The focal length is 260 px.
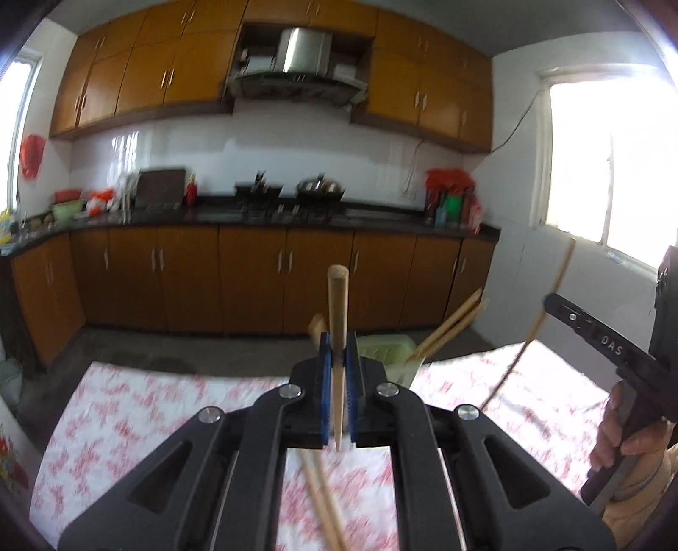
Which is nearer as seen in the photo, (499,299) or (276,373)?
(276,373)

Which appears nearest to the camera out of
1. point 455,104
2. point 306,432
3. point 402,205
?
point 306,432

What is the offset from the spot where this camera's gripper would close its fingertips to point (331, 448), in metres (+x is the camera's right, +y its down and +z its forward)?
(-0.008, 0.214, 0.189)

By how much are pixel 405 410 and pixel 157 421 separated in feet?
1.38

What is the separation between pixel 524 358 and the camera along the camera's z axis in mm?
564

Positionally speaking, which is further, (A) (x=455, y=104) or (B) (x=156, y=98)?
(A) (x=455, y=104)

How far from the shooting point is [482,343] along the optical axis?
5.693 ft

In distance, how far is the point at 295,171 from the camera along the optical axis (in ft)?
5.77

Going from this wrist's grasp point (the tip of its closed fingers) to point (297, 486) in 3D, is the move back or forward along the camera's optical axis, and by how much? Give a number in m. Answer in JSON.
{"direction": "forward", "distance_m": 0.120}

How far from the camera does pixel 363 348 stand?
356 mm

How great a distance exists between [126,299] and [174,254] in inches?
19.47

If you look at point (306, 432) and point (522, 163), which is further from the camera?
point (522, 163)

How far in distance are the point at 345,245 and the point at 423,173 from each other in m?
1.10

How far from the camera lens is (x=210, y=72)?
3.463 feet

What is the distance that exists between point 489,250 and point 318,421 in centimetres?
203.9

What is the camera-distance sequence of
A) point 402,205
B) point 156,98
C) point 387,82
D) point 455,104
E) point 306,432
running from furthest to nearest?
1. point 402,205
2. point 455,104
3. point 387,82
4. point 156,98
5. point 306,432

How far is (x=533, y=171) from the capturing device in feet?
4.28

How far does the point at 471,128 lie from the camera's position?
1.56 metres

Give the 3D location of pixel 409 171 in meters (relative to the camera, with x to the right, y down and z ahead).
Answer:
(0.586, -0.863, 1.953)

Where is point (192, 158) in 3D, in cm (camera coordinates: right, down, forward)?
(-104.9, -85.2, 153.2)

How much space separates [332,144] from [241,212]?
0.85 metres

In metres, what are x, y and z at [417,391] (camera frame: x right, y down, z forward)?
(0.154, 0.221, 0.451)

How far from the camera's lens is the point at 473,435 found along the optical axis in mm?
51

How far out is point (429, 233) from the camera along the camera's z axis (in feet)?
5.10

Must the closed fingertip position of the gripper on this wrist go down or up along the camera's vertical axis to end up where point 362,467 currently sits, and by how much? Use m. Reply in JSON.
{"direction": "down", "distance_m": 0.231}

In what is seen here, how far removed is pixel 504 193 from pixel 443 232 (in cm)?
66.3

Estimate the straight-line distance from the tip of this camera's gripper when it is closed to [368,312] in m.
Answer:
1.54
